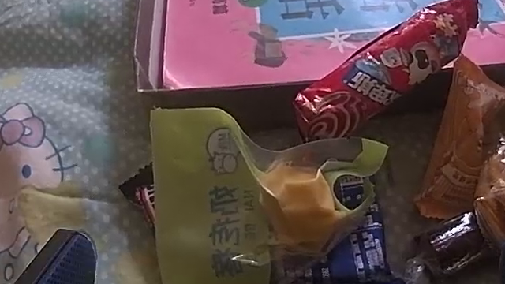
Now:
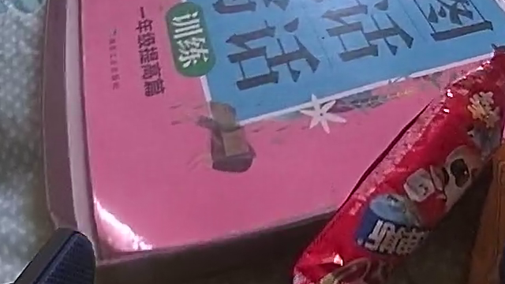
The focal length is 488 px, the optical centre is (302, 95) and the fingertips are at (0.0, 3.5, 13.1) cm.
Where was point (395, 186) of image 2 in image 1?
[374, 54]
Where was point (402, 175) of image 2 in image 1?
[380, 49]
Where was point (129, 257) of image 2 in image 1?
[181, 89]
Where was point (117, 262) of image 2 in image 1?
[171, 90]
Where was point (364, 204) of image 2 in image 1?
[352, 63]
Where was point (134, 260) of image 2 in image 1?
[189, 90]
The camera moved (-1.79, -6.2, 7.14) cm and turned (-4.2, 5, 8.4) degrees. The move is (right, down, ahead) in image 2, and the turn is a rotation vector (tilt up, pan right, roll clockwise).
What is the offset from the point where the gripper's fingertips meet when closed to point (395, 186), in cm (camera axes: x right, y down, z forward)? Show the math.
In image 1: (374, 54)
Lens distortion: small
Corrected for the turn = (374, 54) rotated by (4.2, -5, -8.4) degrees = (322, 11)
Shift in y = 11 - 186 = -175 px
Pixels from centre = 11 - 95 = -84 px
Depth = (focal length * move down - pixels from centre * move ahead) / shift = (488 * (-6.2) - (-84) * 7.14) / (-175) = (-3025.6 - (-599.76)) / (-175) = -2425.84 / (-175) = 13.9 cm
Right of the camera = (x - centre x) * depth / focal length = (395 - 302) * 13.9 / 488 = 2.6 cm
Down from the camera = (y - centre y) * depth / focal length = (186 - 95) * 13.9 / 488 = 2.6 cm
From the fingertips = (right, down, depth) - fingertips = (2.6, 2.6, 13.9) - (0.0, 3.5, 13.1) = (2.6, -0.9, 0.8) cm
Between the fingers? maybe
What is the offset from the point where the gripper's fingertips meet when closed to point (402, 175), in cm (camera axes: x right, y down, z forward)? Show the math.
In image 1: (380, 49)
Lens distortion: small
Corrected for the turn = (380, 49) rotated by (4.2, -5, -8.4) degrees = (327, 5)
Shift in y = 5 - 175 = -170 px
Pixels from centre = 5 - 95 = -90 px
Depth = (focal length * move down - pixels from centre * move ahead) / shift = (488 * (-6.2) - (-90) * 7.14) / (-170) = (-3025.6 - (-642.6)) / (-170) = -2383 / (-170) = 14.0 cm
Right of the camera = (x - centre x) * depth / focal length = (402 - 302) * 14.0 / 488 = 2.9 cm
Down from the camera = (y - centre y) * depth / focal length = (175 - 95) * 14.0 / 488 = 2.3 cm
From the fingertips = (right, down, depth) - fingertips = (2.9, 2.3, 14.0) - (0.0, 3.5, 13.1) = (2.9, -1.2, 0.9) cm
Between the fingers? maybe
